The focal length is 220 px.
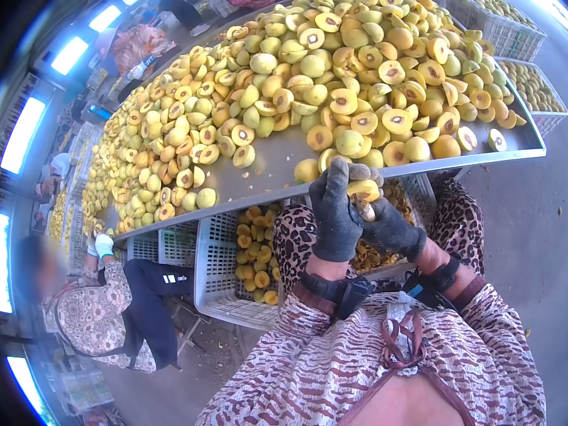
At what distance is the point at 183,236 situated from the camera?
3.305 feet

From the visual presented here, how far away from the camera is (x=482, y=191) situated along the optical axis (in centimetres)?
62.3

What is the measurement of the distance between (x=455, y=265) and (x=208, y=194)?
59.6 centimetres

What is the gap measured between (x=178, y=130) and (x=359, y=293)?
2.180 feet

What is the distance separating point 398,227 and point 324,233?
0.373 ft

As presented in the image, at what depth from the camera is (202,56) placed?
23.54 inches

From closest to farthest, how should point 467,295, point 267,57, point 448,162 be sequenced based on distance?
point 467,295
point 448,162
point 267,57

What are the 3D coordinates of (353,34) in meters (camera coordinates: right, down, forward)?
(0.145, -0.418, 0.361)

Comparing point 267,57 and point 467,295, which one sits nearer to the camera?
point 467,295

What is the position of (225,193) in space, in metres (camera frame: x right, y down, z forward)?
(-0.175, -0.057, 0.628)

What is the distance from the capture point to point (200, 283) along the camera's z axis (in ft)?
2.415

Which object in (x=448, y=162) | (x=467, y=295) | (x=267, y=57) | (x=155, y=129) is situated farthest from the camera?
(x=155, y=129)

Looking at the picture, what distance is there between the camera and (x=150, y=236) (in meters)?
1.118

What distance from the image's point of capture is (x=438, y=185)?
54.2cm

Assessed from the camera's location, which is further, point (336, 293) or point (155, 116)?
point (155, 116)

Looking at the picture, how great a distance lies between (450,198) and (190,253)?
3.547ft

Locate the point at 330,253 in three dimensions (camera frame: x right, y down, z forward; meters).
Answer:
(0.062, 0.054, 0.287)

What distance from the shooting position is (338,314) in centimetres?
30.4

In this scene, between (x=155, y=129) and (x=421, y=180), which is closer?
(x=421, y=180)

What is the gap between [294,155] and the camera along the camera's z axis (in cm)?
53.5

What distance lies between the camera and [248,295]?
91.4 centimetres

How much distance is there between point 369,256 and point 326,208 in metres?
0.560

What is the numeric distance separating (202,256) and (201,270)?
51 mm
